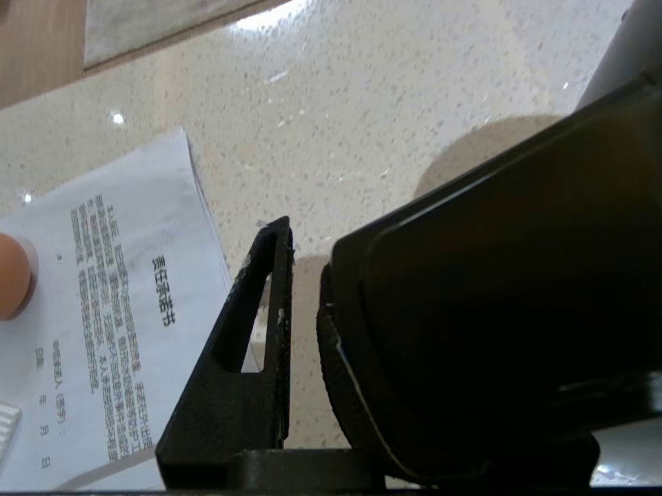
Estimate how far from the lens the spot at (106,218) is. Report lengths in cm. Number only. 29.6
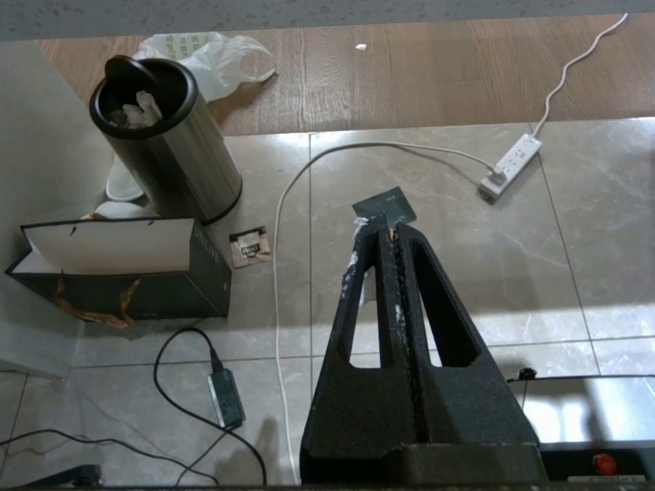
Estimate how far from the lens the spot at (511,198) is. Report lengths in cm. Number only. 111.1
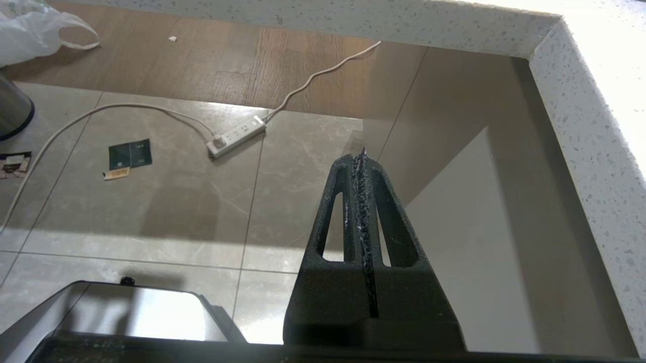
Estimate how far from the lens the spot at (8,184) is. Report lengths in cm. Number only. 99.7
